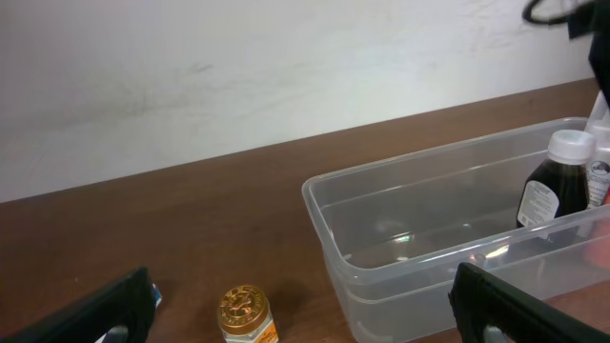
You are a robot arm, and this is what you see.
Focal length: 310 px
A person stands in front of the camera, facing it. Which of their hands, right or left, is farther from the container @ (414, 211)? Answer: Right
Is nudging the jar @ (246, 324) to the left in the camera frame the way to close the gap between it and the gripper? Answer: No
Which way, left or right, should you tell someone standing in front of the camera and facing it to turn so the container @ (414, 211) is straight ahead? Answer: Left
